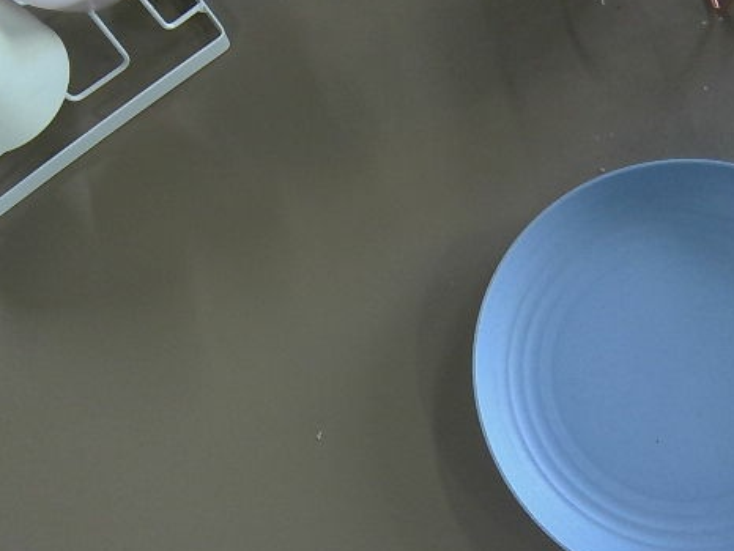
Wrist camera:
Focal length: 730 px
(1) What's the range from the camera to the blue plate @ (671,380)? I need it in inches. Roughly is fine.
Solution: Somewhere near 16 inches.
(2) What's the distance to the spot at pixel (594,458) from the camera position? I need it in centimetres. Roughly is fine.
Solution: Approximately 39 centimetres.
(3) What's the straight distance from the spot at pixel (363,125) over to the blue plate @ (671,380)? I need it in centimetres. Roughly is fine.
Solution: That's roughly 23 centimetres.
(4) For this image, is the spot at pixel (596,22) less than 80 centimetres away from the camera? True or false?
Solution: True.
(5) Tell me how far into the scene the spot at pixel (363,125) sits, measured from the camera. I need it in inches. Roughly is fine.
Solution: Estimated at 17 inches.
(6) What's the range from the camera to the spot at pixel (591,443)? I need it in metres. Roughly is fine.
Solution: I'd say 0.39 metres.
